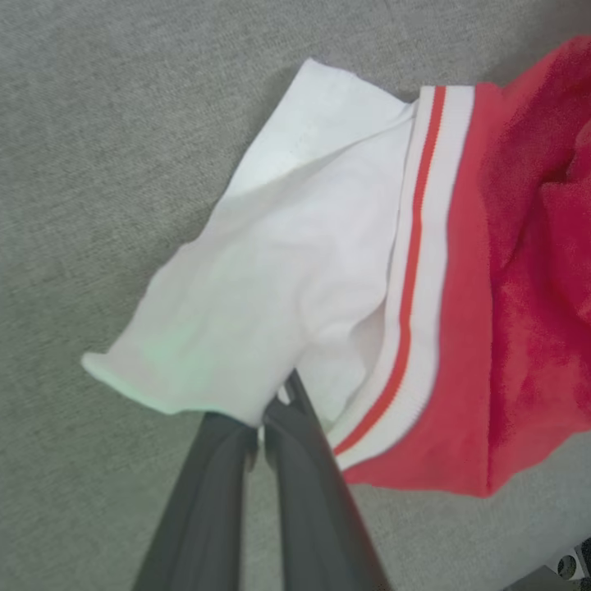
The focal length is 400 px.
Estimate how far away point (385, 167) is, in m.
0.144
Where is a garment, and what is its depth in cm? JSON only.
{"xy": [585, 183], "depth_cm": 12.6}
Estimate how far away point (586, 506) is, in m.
0.182
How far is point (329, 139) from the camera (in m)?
0.145
